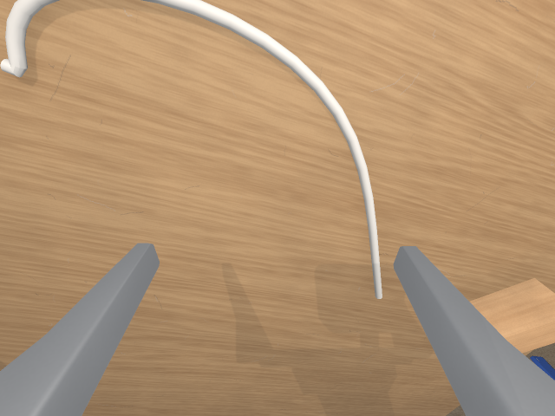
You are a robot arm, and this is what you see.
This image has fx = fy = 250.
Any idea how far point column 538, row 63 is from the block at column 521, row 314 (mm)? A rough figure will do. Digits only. 199
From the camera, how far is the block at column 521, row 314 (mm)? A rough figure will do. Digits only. 214
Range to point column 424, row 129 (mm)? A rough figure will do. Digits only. 150
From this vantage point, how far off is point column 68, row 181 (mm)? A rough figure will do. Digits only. 147
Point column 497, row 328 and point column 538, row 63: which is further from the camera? point column 497, row 328
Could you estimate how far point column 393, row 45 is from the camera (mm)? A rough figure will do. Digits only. 126
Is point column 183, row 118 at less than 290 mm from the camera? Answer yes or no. Yes.
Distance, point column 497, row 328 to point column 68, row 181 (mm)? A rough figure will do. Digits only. 341
